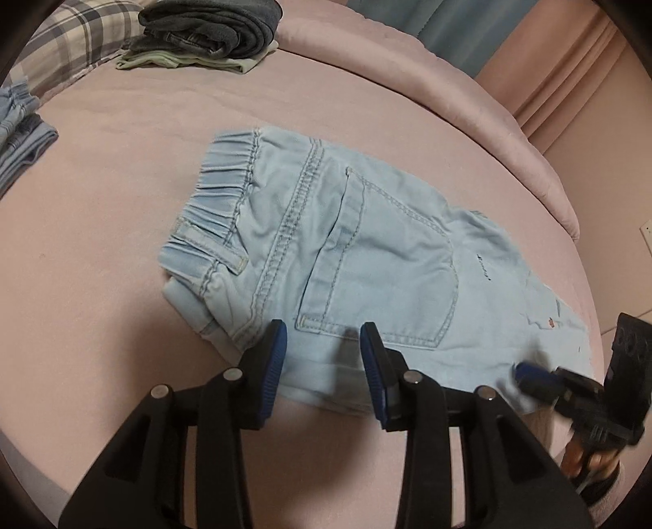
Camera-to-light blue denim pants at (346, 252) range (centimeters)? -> Around 14.7 cm.
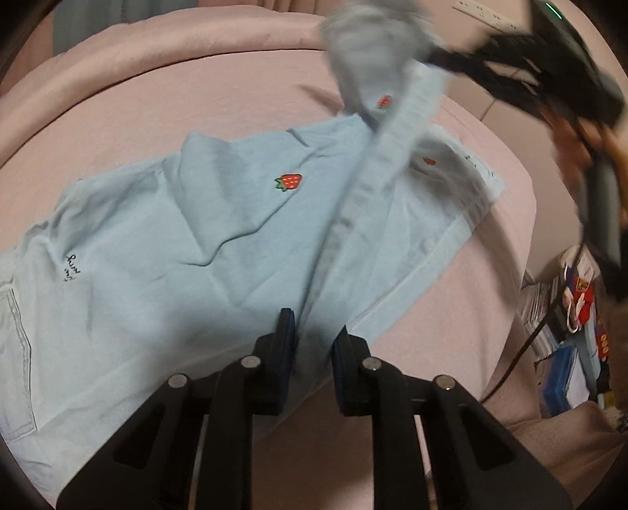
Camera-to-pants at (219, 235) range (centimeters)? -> Around 13.7 cm.
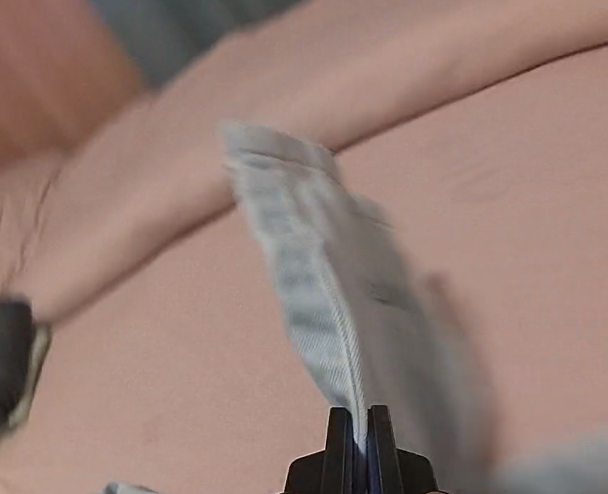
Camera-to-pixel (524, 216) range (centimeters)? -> Around 27.9 cm.
